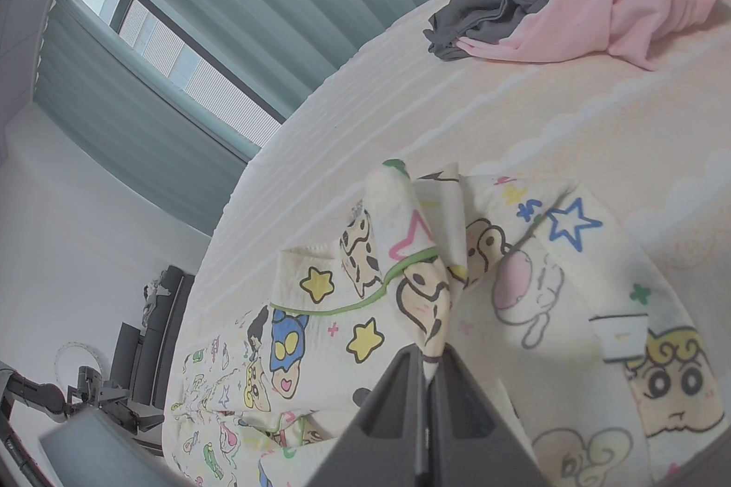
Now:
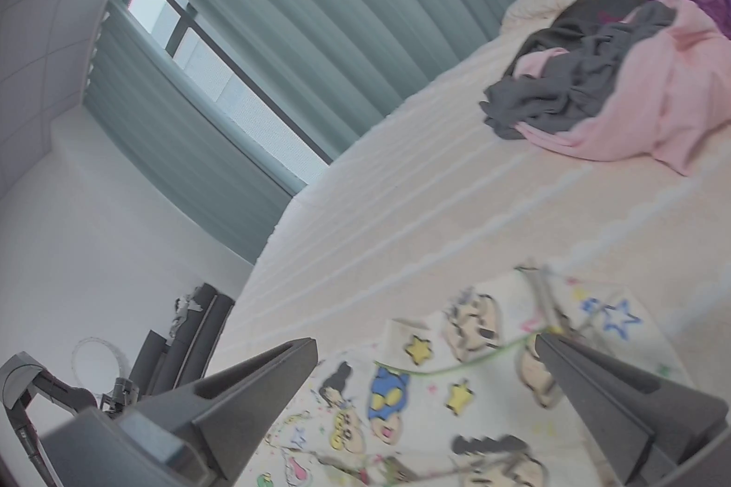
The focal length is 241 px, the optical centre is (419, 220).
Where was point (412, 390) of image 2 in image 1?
[310, 333]
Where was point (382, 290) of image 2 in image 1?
[308, 231]
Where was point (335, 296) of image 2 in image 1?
[269, 246]
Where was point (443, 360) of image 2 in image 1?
[346, 295]
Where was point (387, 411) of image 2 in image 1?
[289, 361]
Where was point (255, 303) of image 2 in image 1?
[208, 274]
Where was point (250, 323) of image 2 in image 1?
[203, 294]
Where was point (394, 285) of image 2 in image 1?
[319, 222]
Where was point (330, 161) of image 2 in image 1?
[283, 120]
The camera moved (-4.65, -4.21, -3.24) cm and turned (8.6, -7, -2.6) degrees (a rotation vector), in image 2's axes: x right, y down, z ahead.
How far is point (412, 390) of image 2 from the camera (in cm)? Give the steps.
In image 1: (310, 333)
Lens distortion: too large to triangulate
Depth by eye ≈ 15.5 cm
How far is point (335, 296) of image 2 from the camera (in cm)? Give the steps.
In image 1: (269, 246)
Lens distortion: too large to triangulate
Depth by eye ≈ 35.6 cm
